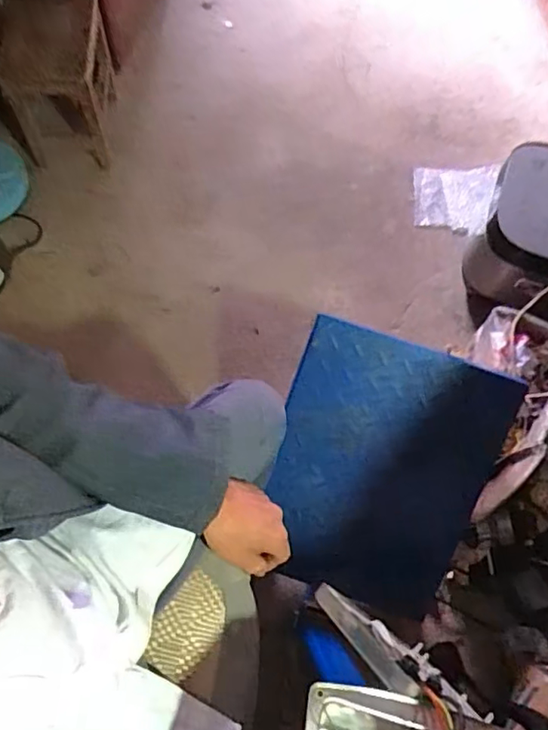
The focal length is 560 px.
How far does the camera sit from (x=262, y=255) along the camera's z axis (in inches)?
51.47

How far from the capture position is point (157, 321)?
1.187m

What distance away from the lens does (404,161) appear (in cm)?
152.3

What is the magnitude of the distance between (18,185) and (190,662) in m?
1.095

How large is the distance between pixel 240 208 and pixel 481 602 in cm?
103.8

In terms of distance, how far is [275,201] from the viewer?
1441 millimetres

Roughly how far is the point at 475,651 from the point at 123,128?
4.485 feet

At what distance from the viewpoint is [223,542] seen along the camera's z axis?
0.551 metres

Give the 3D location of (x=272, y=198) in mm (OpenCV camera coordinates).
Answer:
(-3, -431, 1449)

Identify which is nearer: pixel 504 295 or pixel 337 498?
pixel 337 498

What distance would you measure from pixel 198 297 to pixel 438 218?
2.111 ft

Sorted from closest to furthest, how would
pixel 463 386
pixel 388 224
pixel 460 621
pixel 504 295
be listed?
pixel 463 386
pixel 460 621
pixel 504 295
pixel 388 224

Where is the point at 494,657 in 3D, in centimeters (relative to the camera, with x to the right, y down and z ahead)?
(40.3, 53.4, 102.0)

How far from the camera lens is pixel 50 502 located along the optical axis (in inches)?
15.33

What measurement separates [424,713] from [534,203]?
0.967 meters

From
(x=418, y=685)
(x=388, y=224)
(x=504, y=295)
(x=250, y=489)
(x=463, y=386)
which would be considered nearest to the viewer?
(x=418, y=685)

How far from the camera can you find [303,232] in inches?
54.46

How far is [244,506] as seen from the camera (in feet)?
1.869

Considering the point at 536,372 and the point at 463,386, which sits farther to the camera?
the point at 536,372

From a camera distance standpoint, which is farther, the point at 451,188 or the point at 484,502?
the point at 451,188

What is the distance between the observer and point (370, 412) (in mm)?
878

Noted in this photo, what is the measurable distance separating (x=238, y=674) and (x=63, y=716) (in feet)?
0.687

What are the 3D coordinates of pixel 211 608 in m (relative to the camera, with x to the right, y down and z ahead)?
(-0.062, 0.242, 0.551)
